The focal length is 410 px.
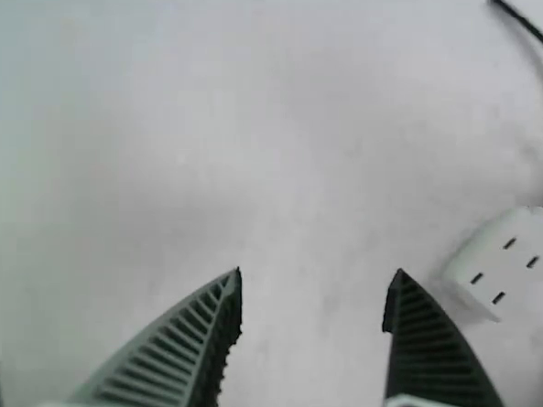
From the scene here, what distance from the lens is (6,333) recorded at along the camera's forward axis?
0.237 metres

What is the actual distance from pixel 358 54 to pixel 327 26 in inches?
0.94

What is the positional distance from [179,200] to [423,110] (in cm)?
13.9

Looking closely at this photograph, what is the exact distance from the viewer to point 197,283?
223mm

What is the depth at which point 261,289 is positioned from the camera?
0.712 ft

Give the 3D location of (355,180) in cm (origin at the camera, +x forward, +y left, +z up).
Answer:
(21.6, -4.4, 1.2)

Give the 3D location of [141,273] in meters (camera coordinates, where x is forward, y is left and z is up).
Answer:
(0.229, 0.072, -0.039)

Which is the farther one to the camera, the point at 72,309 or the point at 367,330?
the point at 72,309

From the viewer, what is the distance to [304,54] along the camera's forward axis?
0.230 meters

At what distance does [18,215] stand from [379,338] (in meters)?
0.216

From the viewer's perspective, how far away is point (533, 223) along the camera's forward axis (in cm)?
20.1

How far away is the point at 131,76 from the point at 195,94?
42 millimetres

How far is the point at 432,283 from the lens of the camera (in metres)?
0.204

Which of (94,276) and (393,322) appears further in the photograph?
(94,276)

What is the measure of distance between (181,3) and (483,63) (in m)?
0.170

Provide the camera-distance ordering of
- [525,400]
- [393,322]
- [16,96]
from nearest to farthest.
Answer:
[393,322] < [525,400] < [16,96]

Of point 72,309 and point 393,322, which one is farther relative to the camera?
point 72,309

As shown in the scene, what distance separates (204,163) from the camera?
0.757 feet

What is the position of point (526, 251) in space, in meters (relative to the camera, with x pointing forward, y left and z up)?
(0.200, -0.122, -0.023)

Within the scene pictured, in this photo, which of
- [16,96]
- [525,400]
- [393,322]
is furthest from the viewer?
[16,96]

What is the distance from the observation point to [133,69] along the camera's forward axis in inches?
9.63

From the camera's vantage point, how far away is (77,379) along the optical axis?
227mm

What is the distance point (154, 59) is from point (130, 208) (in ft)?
0.290
